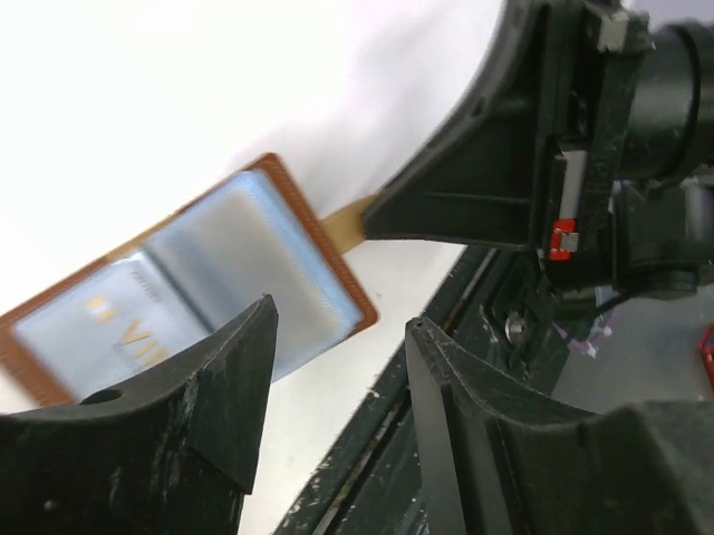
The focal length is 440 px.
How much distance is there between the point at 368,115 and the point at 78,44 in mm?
173

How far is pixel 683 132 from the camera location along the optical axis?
0.504 ft

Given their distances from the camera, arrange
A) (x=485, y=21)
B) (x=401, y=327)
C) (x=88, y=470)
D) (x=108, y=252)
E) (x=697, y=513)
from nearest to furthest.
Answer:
(x=697, y=513) → (x=88, y=470) → (x=108, y=252) → (x=401, y=327) → (x=485, y=21)

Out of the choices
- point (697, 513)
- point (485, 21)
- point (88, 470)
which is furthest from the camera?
point (485, 21)

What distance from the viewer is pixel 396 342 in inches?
11.82

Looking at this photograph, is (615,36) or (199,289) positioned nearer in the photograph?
(615,36)

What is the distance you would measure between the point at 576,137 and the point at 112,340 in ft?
0.710

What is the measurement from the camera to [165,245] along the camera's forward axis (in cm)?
20.5

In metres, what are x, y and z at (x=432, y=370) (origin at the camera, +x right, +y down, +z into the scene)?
(0.016, 0.022, 0.097)

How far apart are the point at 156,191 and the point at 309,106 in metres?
0.113

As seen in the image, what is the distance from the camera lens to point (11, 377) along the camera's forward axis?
7.15 inches

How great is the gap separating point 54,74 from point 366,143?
179 mm

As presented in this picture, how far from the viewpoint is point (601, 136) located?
0.486 feet

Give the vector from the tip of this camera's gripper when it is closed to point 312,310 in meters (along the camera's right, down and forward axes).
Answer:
(-0.016, -0.001, 0.062)

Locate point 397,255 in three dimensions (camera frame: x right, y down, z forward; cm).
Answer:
(2.7, -1.2, 30.8)

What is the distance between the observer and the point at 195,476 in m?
0.077

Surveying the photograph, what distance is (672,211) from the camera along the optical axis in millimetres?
292

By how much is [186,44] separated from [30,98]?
0.084 metres

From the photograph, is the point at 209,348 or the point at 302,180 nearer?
the point at 209,348

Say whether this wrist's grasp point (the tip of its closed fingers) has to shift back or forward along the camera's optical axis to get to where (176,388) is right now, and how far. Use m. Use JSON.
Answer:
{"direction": "back", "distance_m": 0.068}

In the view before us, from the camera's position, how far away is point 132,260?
212 mm

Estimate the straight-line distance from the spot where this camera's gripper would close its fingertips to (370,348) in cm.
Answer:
14.2

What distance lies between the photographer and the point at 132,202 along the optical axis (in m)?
0.216

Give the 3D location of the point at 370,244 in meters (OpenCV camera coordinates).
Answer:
(0.007, -0.019, 0.296)

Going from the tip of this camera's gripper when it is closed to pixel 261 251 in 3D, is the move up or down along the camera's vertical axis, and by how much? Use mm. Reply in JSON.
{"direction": "up", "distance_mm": 29}

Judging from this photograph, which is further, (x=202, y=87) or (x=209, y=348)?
(x=202, y=87)

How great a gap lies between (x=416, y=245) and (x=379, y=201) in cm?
11.9
